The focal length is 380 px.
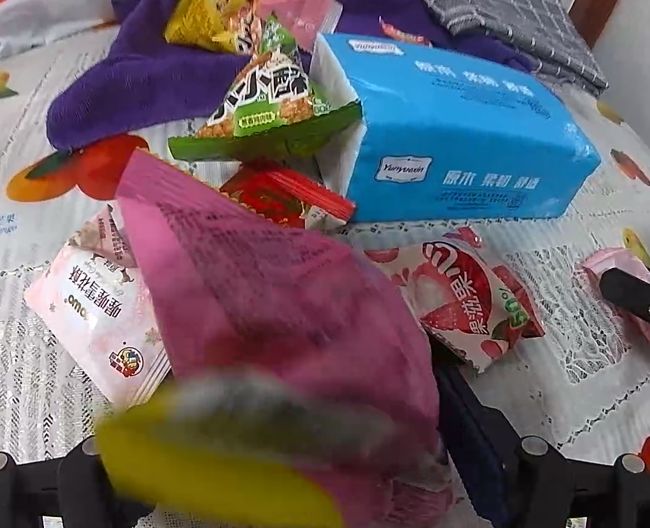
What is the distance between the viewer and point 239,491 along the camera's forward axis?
0.210ft

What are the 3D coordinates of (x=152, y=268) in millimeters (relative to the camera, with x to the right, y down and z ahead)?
(-41, 1, 84)

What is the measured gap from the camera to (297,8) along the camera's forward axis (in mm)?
191

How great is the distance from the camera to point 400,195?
0.530ft

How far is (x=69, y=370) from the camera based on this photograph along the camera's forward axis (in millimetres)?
109

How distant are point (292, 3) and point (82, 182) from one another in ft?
0.52

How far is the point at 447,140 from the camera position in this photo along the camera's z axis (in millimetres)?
143

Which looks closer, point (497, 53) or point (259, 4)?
point (259, 4)

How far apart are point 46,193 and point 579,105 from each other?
539 millimetres

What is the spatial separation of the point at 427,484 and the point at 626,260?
18.1 centimetres

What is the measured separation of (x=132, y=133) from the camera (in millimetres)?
183

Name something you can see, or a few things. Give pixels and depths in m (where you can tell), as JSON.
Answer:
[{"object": "magenta pouch", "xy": [284, 300]}, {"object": "strawberry packet", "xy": [468, 306], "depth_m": 0.139}]

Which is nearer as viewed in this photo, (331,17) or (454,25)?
(331,17)

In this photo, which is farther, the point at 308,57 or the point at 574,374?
the point at 308,57

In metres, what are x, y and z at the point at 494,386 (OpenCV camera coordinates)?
(0.070, 0.050, 0.138)

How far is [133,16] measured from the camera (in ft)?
0.70

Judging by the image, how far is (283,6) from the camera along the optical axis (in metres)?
0.19

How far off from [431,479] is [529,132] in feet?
0.51
